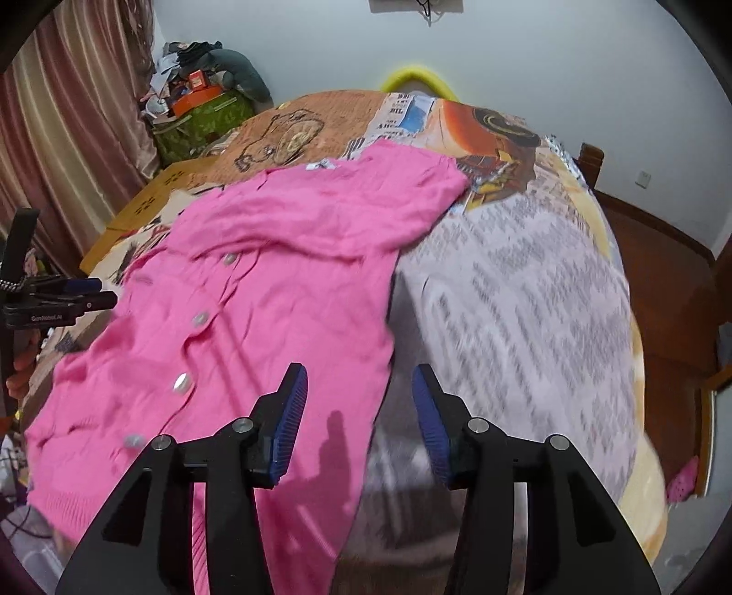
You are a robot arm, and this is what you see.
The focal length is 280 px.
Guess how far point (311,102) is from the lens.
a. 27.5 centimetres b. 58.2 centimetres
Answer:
b.
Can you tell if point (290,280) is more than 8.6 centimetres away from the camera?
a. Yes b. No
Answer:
a.
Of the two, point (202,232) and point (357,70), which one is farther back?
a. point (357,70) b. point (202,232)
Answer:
a.
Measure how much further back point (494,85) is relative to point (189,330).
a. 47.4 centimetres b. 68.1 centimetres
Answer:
b.
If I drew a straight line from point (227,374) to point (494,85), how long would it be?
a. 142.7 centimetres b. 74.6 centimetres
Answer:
a.
